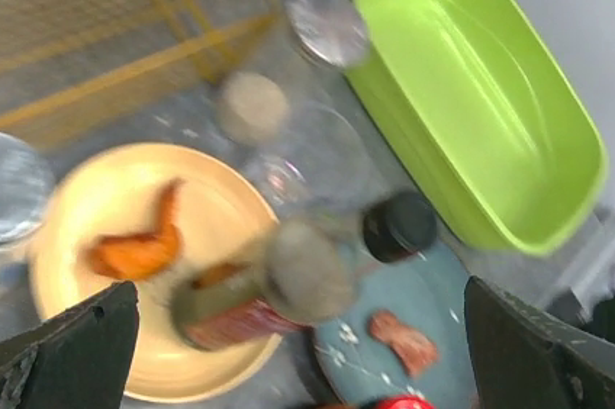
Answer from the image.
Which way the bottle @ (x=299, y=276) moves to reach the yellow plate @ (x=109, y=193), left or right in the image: left.
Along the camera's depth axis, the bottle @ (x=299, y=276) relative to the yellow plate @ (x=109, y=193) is closer.
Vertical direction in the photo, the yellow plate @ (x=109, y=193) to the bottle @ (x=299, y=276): down.
